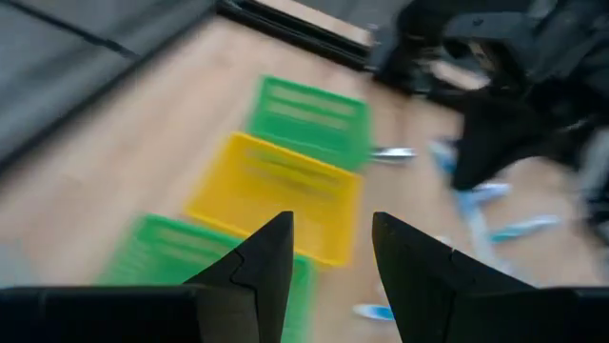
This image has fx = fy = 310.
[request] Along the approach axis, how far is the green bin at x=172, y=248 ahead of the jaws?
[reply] 13.8 cm
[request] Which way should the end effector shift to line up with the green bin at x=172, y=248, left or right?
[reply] left
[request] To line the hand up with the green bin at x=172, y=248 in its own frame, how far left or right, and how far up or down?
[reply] left by 13.1 cm and down by 10.0 cm
